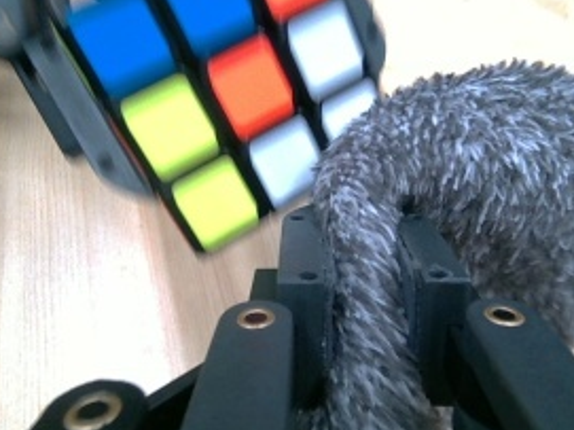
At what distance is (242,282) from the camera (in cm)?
20.5

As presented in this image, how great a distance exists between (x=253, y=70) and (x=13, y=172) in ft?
0.602

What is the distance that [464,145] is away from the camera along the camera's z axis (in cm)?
8.4

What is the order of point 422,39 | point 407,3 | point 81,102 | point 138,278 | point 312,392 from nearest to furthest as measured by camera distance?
point 312,392, point 81,102, point 138,278, point 422,39, point 407,3

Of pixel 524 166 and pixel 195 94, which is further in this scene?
pixel 195 94

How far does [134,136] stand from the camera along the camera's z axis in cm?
11.5

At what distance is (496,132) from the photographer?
0.085 m

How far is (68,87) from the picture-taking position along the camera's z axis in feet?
0.342

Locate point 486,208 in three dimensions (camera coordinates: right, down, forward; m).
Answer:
(0.037, -0.001, 0.084)

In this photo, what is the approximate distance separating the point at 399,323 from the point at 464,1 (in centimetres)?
36.0

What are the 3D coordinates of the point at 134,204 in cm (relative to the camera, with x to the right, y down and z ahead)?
(-7.5, -0.5, 23.3)

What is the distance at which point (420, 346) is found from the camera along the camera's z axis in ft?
0.222

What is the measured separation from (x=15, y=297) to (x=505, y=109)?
0.202 metres

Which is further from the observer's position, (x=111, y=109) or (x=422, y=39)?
(x=422, y=39)

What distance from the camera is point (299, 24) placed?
11.5 centimetres

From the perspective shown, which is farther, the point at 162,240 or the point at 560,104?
the point at 162,240

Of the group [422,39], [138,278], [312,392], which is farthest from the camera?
[422,39]

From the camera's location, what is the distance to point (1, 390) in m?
0.179

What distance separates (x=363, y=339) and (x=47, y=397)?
0.156 m

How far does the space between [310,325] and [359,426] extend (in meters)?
0.016

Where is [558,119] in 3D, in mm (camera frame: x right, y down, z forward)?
(53, -19, 87)

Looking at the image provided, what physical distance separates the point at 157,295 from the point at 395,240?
14.8 centimetres

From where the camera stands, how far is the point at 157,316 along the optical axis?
196 millimetres
